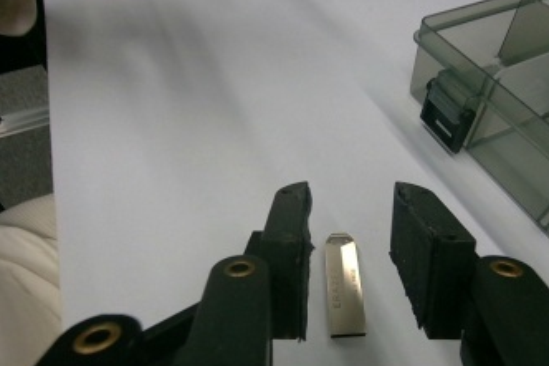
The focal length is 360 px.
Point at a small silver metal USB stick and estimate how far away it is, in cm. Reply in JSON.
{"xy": [346, 285], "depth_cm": 13.0}
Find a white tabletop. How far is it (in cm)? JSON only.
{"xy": [176, 141], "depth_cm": 17.8}
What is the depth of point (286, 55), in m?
0.220
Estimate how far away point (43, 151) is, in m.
1.089
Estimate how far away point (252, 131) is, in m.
0.182
